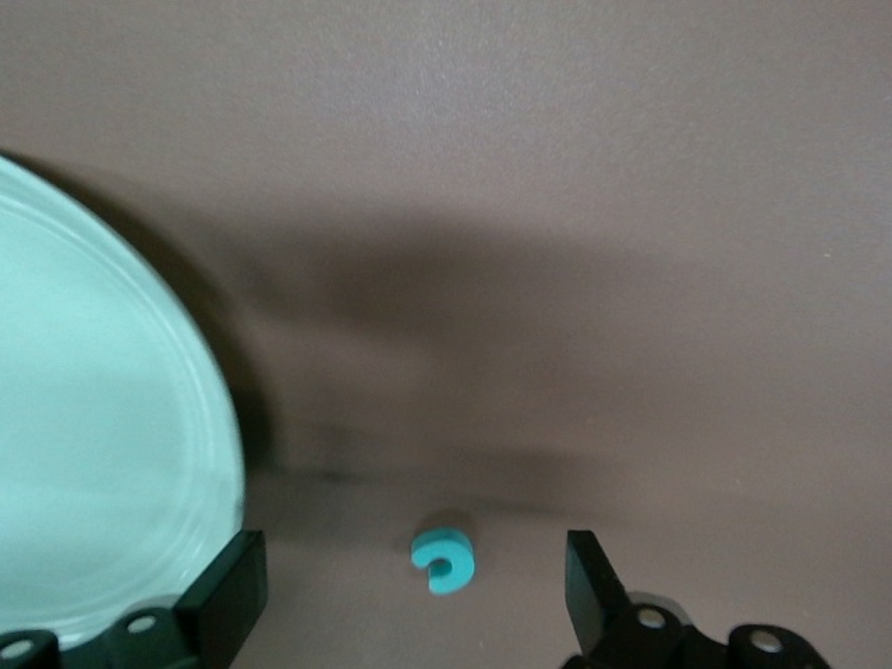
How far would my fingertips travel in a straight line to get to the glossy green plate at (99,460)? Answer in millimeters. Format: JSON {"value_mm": 115}
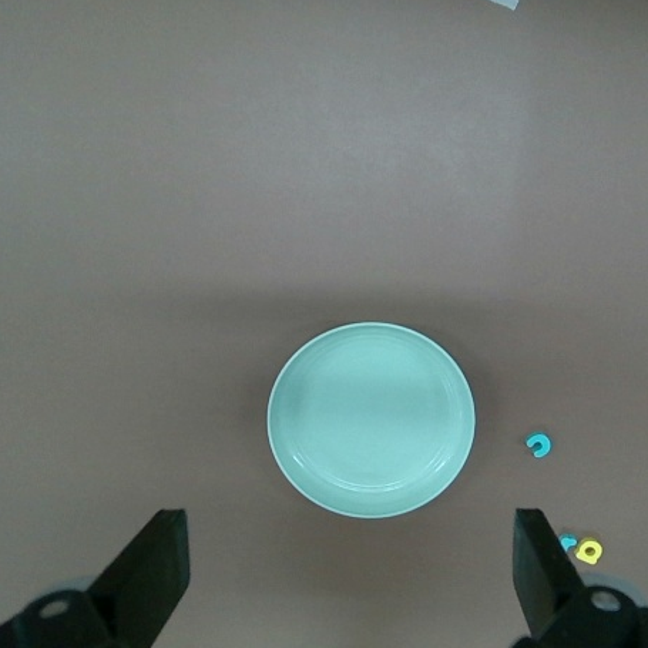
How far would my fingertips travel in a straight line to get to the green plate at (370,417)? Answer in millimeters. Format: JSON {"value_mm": 385}
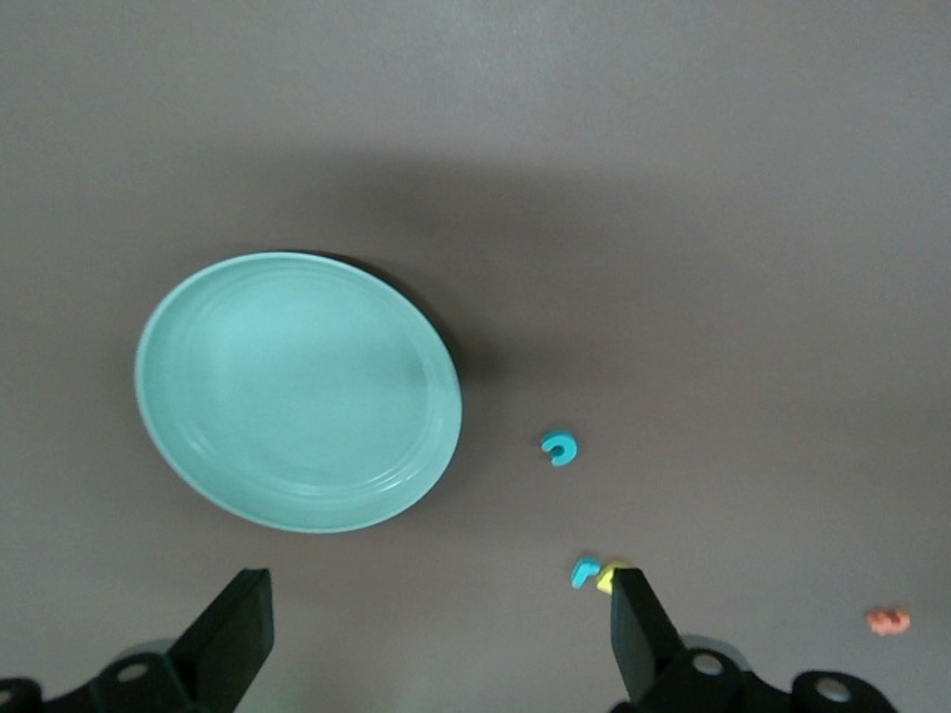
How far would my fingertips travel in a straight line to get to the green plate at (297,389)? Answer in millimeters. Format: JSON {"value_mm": 242}
